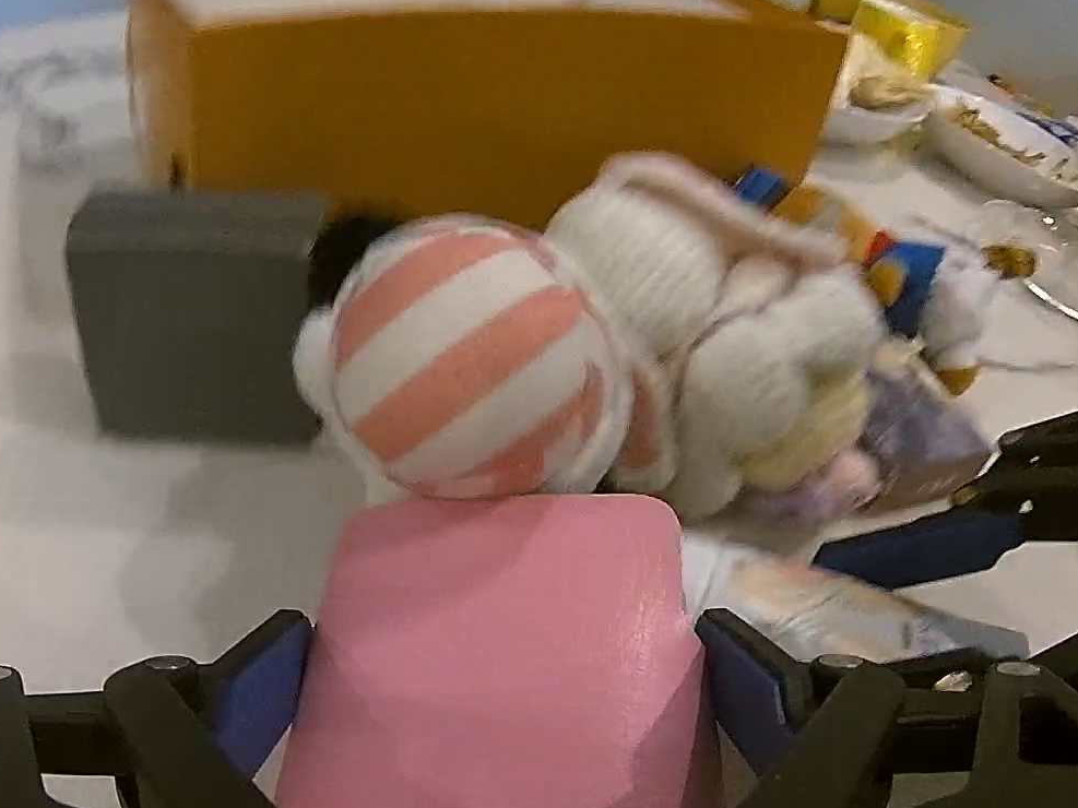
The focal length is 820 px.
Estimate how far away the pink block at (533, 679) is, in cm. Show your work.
Real span: about 6.4 cm
Edge pixels: (302, 693), (702, 669)
Span in pixels = sqrt((702 - 302)^2 + (693 - 669)^2) = 401 px
Distance = focal length * real span / span in pixels = 820 * 6.4 / 401 = 13.1 cm
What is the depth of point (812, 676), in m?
0.10
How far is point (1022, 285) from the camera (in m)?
0.43
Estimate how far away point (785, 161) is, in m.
0.36
